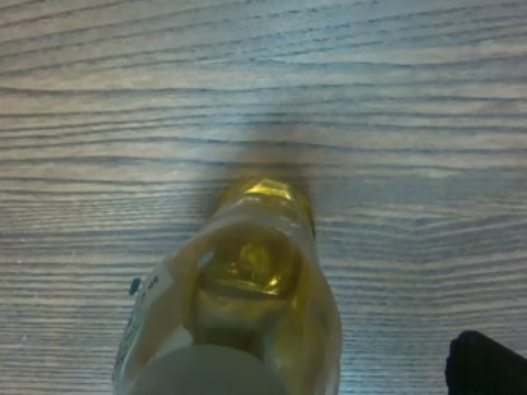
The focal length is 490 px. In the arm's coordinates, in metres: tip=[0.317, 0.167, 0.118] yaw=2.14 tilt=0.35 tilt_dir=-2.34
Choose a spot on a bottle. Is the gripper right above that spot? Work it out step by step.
Bottle: at (228, 359)
Going straight down, the gripper lands at: (258, 227)
Gap right in the image ≈ 0.001 m
Gap up in the image ≈ 0.008 m (measured in the arm's xy plane; from this camera angle, the point appears below the landing spot)
Image right, in the arm's axes = (cos(yaw), sin(yaw)) = (cos(2.14), sin(2.14)) = (-0.539, 0.842)
Image up, in the arm's axes = (-sin(yaw), cos(yaw)) = (-0.842, -0.539)
Move = gap right * image right + gap up * image up = 0.001 * (-0.539, 0.842) + 0.008 * (-0.842, -0.539) = (-0.007, -0.003) m
Target = tip + move = (0.317, 0.167) + (-0.007, -0.003) = (0.310, 0.164) m
Length of the move = sqrt((-0.007)^2 + (-0.003)^2) = 0.008 m
Lined up (within 0.02 m)? 0.008 < 0.02, so yes
